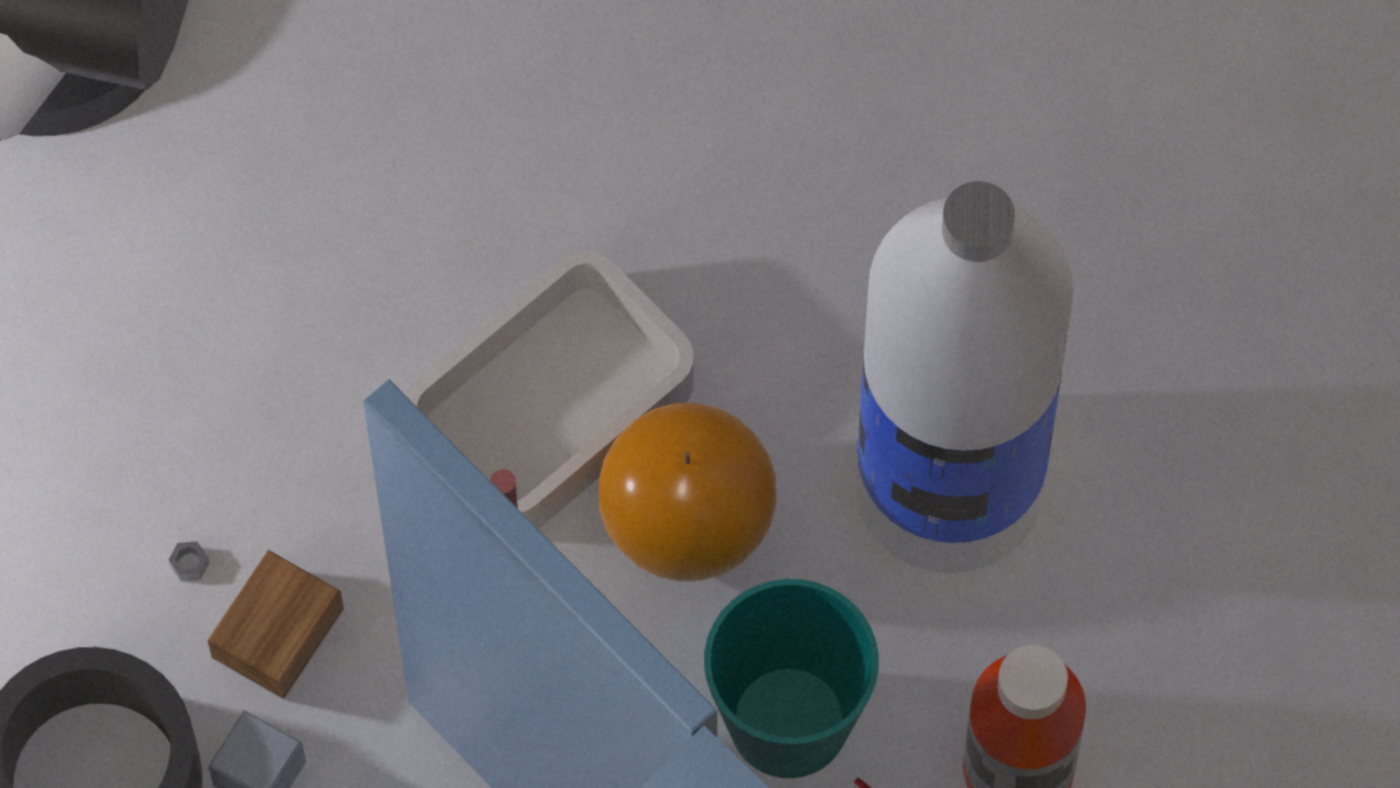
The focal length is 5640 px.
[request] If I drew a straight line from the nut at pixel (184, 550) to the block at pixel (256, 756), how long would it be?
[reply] 0.12 metres
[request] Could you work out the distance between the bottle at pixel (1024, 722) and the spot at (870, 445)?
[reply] 0.15 metres
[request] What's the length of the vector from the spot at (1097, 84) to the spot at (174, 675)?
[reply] 0.53 metres
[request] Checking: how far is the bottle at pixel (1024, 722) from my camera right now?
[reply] 2.48 metres
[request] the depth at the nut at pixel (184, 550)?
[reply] 2.62 metres
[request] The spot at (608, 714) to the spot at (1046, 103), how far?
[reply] 0.54 metres
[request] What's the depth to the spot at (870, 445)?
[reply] 2.54 metres
